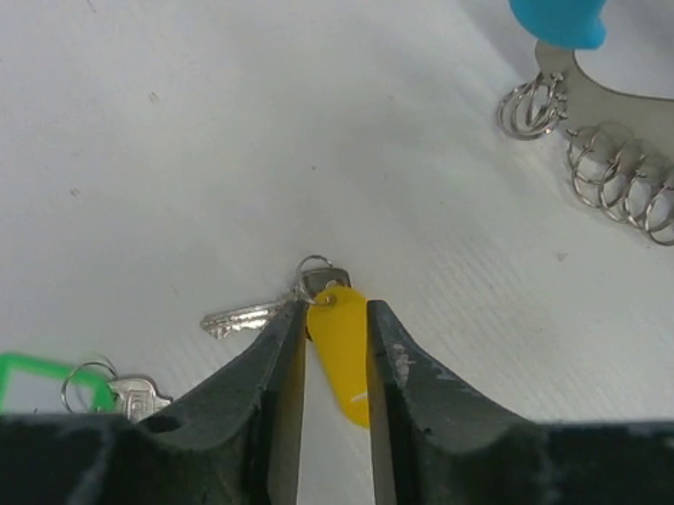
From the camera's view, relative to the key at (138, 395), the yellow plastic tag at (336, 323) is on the right.
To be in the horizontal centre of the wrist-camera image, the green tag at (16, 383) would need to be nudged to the right.
